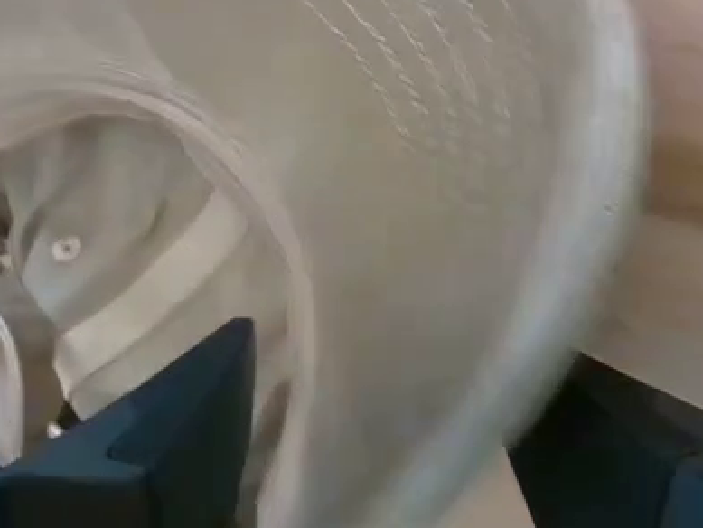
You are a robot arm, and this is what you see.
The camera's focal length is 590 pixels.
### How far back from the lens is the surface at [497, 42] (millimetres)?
About 94 millimetres.

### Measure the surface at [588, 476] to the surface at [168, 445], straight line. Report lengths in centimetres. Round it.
About 5 centimetres.

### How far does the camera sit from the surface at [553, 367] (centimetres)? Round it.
About 8 centimetres.

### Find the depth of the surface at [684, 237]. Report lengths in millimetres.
About 93 millimetres.

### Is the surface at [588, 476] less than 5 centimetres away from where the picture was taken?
No.

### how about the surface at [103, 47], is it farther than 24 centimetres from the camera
No.

